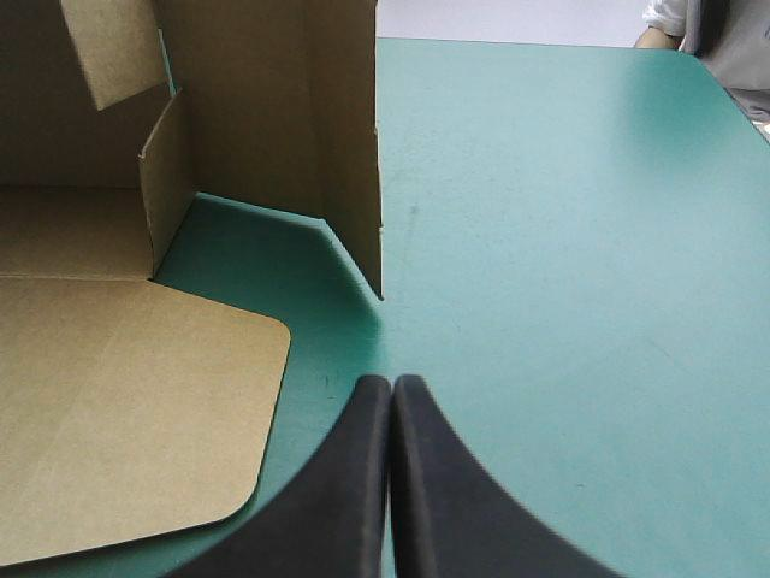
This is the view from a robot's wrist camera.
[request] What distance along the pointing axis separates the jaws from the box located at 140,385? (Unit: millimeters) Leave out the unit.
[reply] 164
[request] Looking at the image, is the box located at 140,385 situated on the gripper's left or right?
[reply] left
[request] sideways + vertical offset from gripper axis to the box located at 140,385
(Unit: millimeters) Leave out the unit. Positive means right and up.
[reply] [-128, -97]
